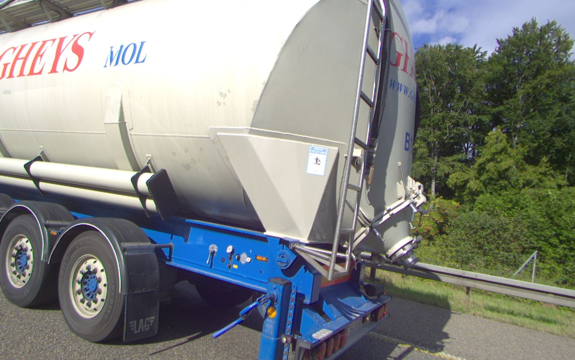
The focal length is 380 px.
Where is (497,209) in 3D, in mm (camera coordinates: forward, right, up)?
(17360, 9197, -1271)

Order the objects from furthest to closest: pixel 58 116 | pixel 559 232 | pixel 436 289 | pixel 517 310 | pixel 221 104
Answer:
pixel 559 232, pixel 436 289, pixel 517 310, pixel 58 116, pixel 221 104

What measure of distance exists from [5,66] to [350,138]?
14.4 feet

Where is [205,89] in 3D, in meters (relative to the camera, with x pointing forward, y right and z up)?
(3.00, -0.65, 0.68)

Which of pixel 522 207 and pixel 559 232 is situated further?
pixel 522 207

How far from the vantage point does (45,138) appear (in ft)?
14.1

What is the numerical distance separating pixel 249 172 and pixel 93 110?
6.17 ft

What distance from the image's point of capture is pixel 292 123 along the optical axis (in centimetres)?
278

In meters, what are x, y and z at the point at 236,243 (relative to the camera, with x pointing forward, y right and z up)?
(3.44, -0.48, -0.56)

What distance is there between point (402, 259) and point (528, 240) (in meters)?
15.3

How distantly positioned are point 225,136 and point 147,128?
0.90 metres

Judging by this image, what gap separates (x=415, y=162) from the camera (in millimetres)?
3158

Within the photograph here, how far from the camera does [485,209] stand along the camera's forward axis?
58.6ft

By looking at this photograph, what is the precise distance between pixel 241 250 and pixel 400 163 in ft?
4.98

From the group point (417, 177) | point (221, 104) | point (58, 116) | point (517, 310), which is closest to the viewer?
point (221, 104)

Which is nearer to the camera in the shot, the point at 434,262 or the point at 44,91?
the point at 434,262

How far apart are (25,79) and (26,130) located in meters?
0.57

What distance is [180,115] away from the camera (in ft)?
10.4

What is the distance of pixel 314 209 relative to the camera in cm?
284

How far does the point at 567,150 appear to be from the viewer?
55.6 m

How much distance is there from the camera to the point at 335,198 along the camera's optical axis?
288 centimetres

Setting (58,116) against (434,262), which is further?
(58,116)

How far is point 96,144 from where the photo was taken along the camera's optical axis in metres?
3.86
